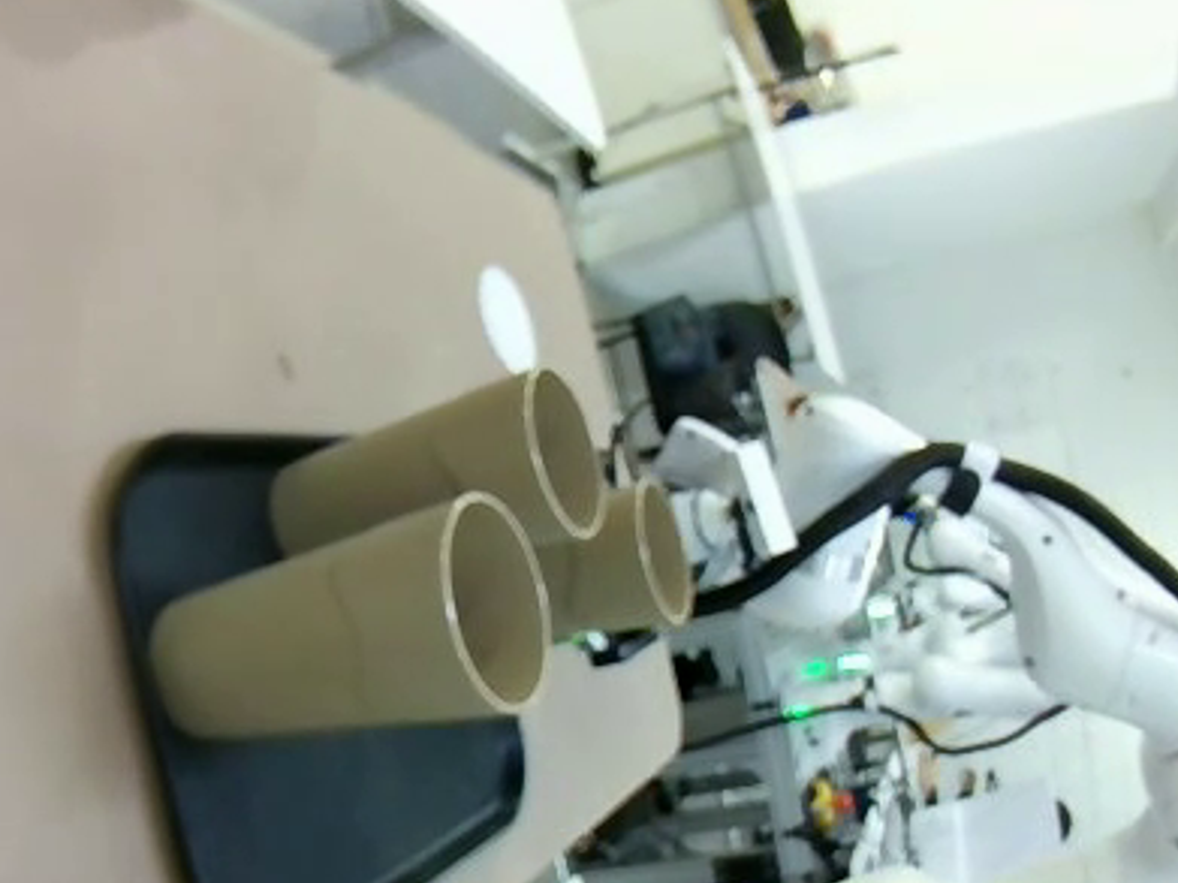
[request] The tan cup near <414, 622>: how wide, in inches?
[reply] 2.8
